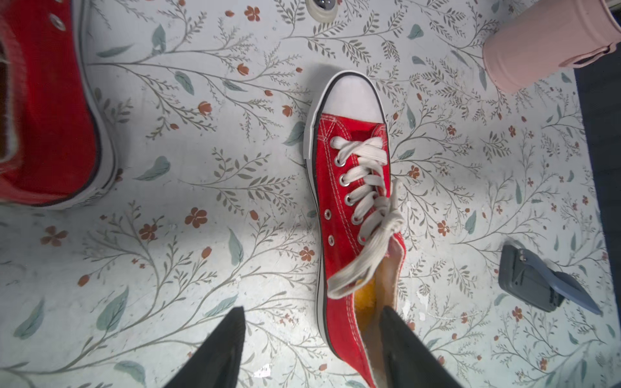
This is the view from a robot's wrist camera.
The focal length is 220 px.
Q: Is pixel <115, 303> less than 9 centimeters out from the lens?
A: No.
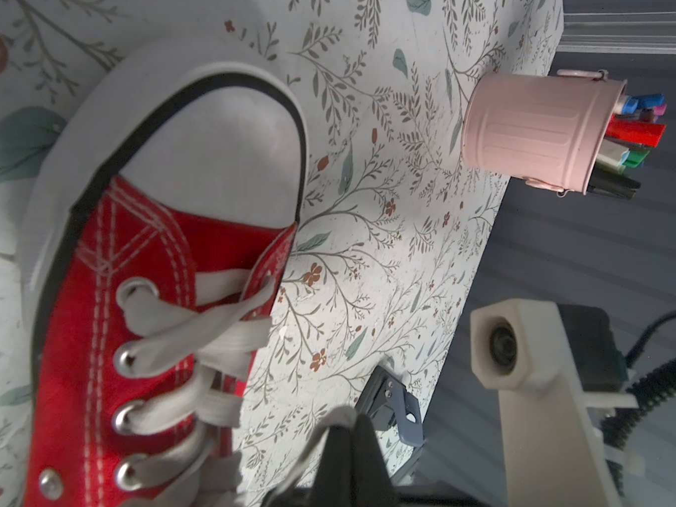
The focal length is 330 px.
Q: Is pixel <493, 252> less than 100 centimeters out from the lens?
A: Yes.
